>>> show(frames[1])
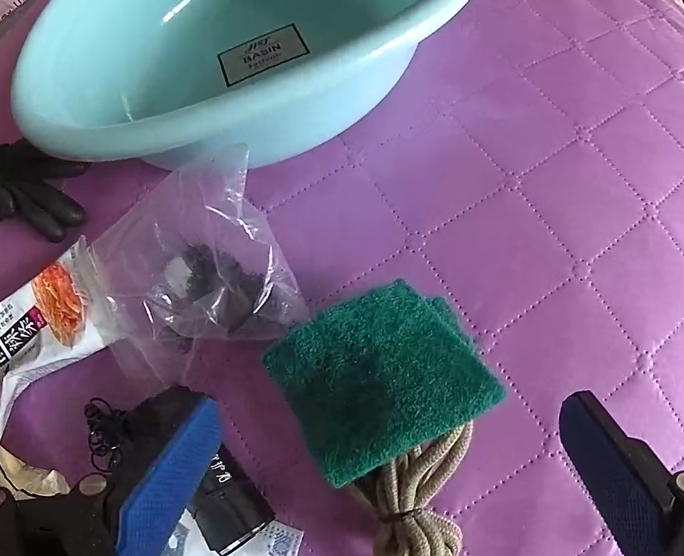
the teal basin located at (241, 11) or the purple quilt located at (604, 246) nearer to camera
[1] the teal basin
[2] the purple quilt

2

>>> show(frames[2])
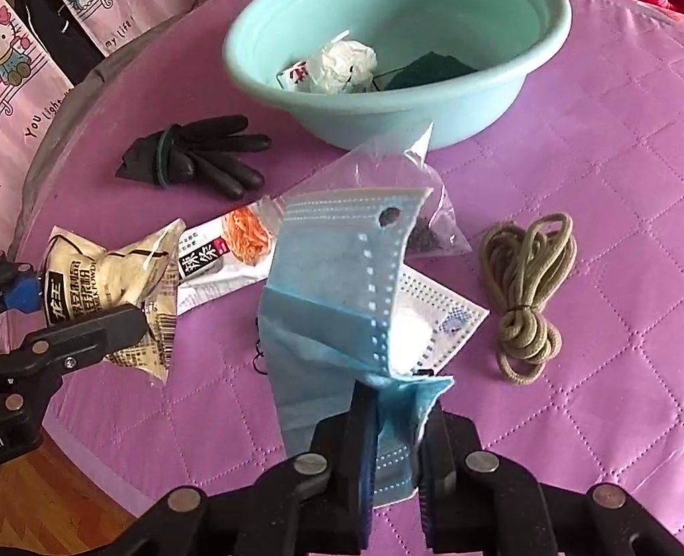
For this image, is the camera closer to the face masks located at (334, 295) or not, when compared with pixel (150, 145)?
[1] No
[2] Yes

2

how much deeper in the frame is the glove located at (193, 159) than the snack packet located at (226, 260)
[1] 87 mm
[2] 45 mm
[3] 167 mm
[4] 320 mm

2

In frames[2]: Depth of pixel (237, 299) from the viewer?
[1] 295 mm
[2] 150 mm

1

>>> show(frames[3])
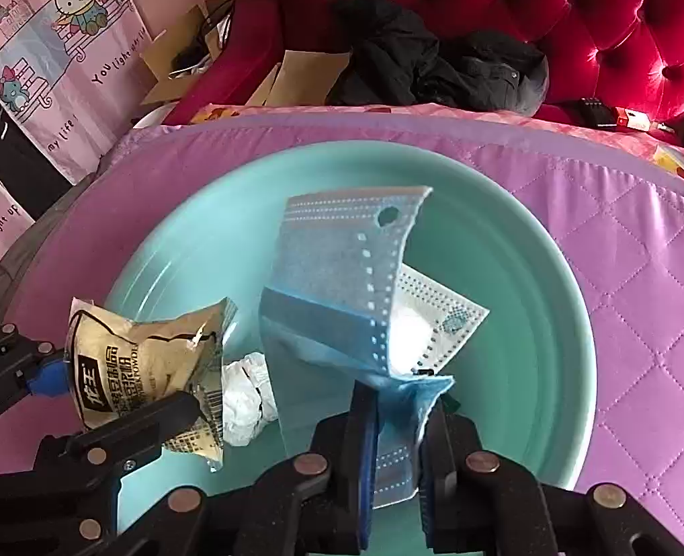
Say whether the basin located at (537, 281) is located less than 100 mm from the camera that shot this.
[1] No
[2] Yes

1

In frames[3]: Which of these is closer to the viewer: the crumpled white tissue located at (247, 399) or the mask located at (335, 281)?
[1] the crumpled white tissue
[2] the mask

2

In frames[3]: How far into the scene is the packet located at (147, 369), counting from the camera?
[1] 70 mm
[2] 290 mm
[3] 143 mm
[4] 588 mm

3

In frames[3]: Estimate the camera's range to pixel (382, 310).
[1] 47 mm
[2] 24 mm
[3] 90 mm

3

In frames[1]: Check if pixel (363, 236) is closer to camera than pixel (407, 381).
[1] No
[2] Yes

1

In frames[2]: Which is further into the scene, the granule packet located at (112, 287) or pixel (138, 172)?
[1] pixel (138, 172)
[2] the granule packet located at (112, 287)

1

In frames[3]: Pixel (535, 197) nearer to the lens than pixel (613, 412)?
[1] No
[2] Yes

1

